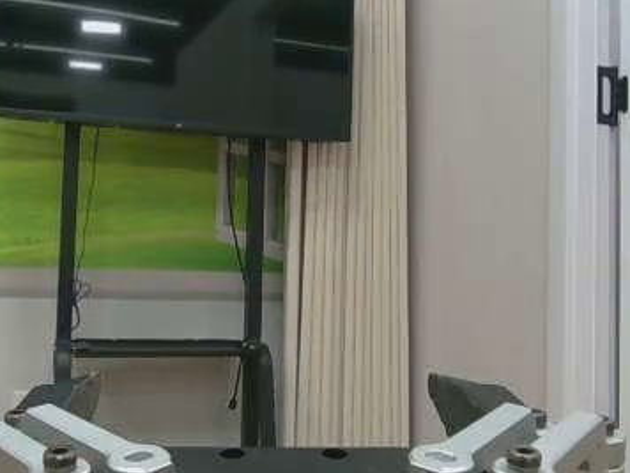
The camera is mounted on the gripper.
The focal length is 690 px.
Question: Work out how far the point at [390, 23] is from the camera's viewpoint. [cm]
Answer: 206.7

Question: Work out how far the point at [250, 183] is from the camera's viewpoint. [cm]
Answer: 195.8

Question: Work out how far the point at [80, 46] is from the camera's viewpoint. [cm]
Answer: 166.3

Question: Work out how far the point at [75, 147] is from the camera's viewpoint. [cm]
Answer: 176.2

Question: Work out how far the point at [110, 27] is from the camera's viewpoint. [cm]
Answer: 169.0

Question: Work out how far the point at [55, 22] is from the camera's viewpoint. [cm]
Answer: 164.1

